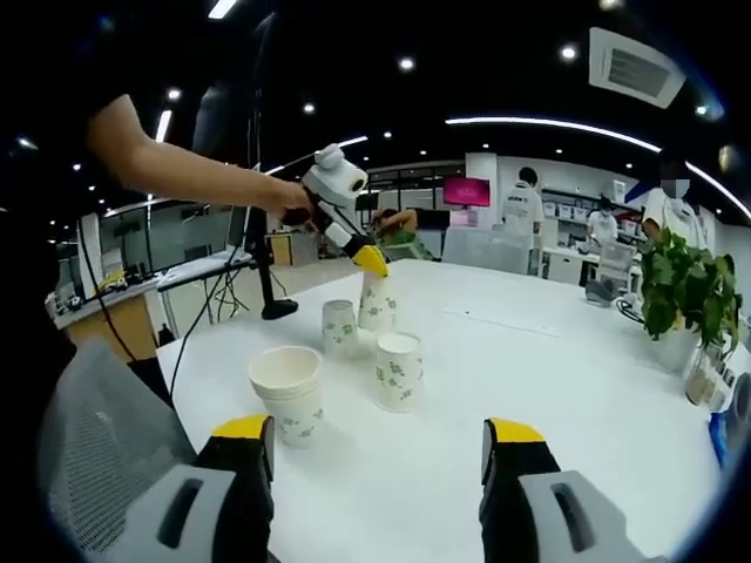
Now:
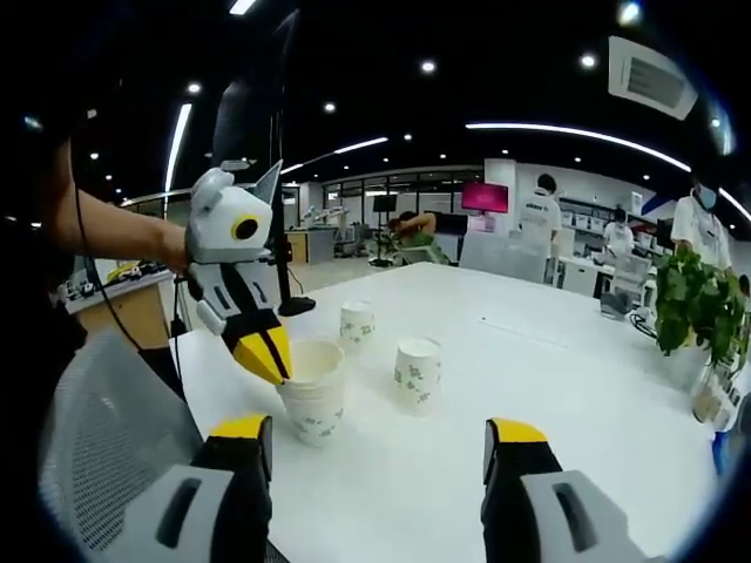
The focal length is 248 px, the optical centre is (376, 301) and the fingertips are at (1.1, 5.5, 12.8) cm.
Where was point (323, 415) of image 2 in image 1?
[300, 416]
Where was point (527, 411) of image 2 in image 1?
[516, 402]
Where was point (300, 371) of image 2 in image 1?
[280, 372]
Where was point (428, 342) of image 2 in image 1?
[408, 338]
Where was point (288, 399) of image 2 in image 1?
[267, 400]
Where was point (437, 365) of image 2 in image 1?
[418, 361]
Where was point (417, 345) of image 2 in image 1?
[397, 341]
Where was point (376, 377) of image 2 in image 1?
[358, 375]
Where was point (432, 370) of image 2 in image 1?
[413, 365]
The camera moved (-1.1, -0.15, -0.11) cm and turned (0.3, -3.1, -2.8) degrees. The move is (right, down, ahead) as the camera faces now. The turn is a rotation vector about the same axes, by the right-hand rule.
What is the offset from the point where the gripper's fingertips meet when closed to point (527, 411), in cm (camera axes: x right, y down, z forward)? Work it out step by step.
In image 1: (516, 402)
Lens distortion: too large to triangulate
Depth ≈ 27.1 cm
Right of the camera ≈ 20.9 cm
Down from the camera ≈ 15.2 cm
Offset = (right, down, depth) - fingertips = (20.9, 15.2, 27.1) - (1.1, 5.5, 12.8) = (19.8, 9.7, 14.3) cm
Between the fingers? no
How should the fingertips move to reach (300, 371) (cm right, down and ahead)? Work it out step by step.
In image 1: (280, 372)
Lens distortion: small
With the camera's turn undone = (280, 372) rotated by (-0.3, 3.1, 2.8) degrees = (292, 368)
Parallax in x = 292 - 300 = -8 px, too small to triangulate
Depth ≈ 25.1 cm
Right of the camera ≈ -8.1 cm
Down from the camera ≈ 7.5 cm
Offset = (right, down, depth) - fingertips = (-8.1, 7.5, 25.1) - (1.1, 5.5, 12.8) = (-9.2, 2.0, 12.3) cm
Between the fingers? no
